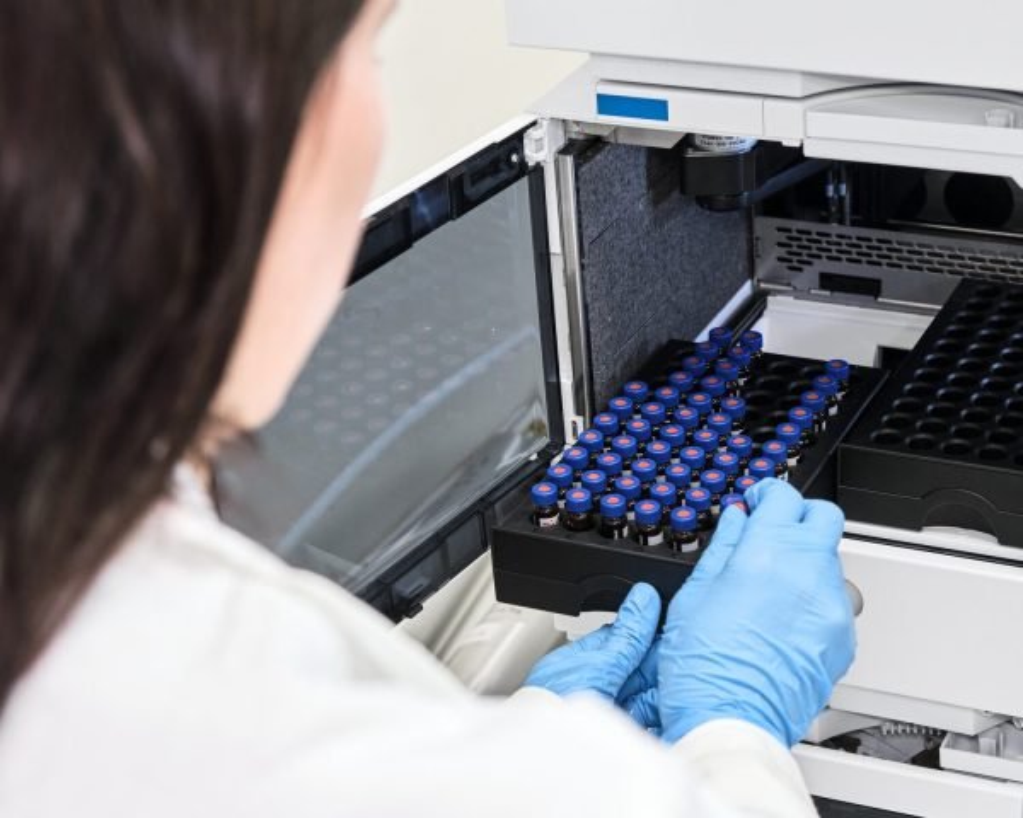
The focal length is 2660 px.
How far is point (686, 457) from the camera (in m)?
1.000
